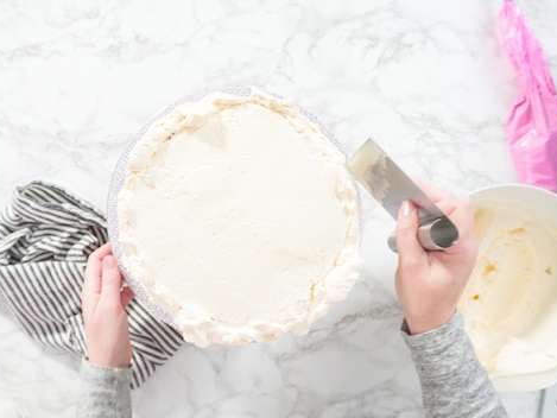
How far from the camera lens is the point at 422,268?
702 mm

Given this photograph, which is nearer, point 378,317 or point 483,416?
point 483,416

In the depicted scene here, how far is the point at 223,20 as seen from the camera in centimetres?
91

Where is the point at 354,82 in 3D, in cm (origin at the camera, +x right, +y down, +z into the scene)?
(12, -19, 93)

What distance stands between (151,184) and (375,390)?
1.63 feet

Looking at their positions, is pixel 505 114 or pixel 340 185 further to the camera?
pixel 505 114

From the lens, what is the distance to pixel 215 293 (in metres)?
0.68

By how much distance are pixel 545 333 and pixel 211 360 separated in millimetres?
495

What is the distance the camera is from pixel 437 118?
3.09 feet

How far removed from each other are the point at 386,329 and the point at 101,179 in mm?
490

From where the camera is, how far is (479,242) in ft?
2.93

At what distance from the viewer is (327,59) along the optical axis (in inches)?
36.4

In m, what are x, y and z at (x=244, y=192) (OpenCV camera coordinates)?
(-0.04, -0.02, 0.69)

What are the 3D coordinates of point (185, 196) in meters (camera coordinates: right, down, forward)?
(-0.11, -0.01, 0.68)

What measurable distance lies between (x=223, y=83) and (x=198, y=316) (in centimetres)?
39

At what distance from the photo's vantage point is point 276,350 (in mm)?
901

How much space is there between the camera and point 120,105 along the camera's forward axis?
89cm

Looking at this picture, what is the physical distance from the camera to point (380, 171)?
68 cm

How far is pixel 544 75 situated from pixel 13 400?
938 mm

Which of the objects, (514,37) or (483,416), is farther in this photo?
(514,37)

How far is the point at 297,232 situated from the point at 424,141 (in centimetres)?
34
